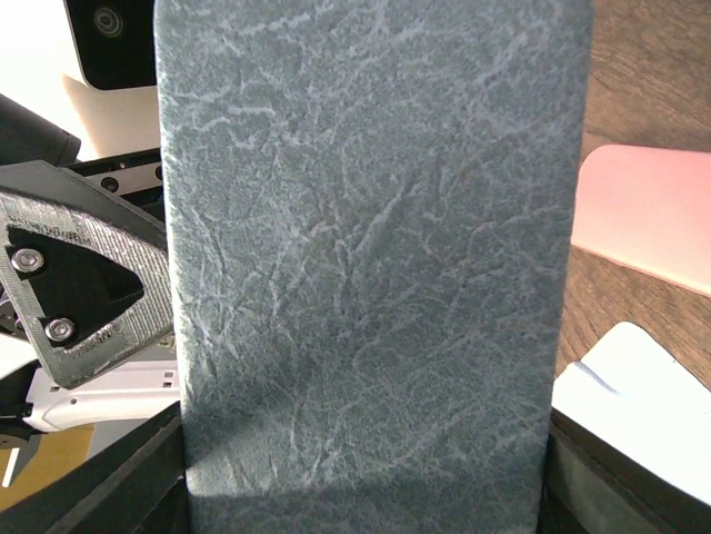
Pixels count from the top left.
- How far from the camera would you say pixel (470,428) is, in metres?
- It's roughly 0.068 m from the lens.
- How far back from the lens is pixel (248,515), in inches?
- Maybe 3.0 in.
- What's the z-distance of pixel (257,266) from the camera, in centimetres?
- It's roughly 6.7 cm from the lens.
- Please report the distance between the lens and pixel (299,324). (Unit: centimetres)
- Pixel (299,324) sits about 6.8 cm away.
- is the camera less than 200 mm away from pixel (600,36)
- nope
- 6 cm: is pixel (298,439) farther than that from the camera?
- yep
